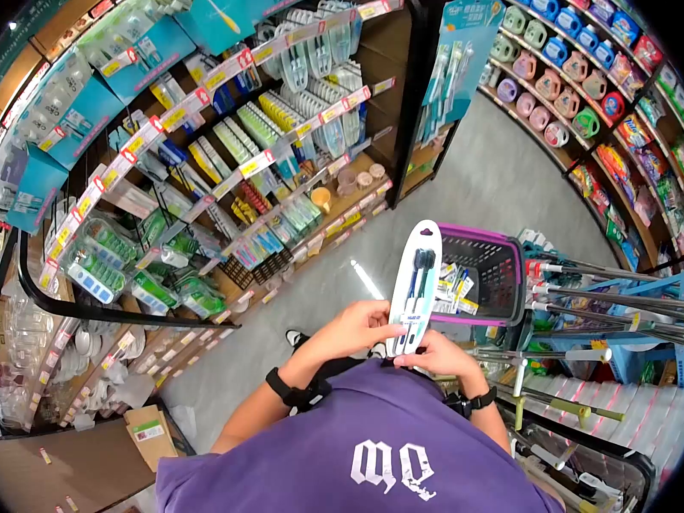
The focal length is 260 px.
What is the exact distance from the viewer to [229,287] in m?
1.233

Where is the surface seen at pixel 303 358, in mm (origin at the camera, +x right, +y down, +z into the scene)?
(-56, 151, 367)

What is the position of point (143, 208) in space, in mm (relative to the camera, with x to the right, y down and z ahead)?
(-537, -138, 559)

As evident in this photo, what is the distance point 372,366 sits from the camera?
53.6cm

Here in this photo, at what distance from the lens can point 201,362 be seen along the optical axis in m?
1.468

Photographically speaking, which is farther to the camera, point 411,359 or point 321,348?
point 411,359

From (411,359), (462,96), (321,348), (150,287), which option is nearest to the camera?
(321,348)

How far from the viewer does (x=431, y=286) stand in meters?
0.381

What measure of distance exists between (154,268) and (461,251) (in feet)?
4.823

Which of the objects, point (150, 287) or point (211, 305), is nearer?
point (150, 287)

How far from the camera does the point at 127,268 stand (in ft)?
2.109

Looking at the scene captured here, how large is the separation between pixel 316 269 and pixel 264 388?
122.2 centimetres

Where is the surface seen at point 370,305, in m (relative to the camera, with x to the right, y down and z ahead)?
(0.043, 0.072, 0.385)

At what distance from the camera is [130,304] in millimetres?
699

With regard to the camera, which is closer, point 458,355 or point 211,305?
point 458,355

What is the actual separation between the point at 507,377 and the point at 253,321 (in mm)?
1598

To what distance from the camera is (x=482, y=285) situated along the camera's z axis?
1437 mm

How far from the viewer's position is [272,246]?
48.44 inches

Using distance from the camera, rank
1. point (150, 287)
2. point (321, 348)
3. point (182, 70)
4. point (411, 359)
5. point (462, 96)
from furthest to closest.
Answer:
point (462, 96)
point (150, 287)
point (182, 70)
point (411, 359)
point (321, 348)

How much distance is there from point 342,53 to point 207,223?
99.7cm

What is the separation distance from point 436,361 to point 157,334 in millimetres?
1091

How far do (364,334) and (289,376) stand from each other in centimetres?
12.8

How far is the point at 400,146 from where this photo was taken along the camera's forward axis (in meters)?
1.080
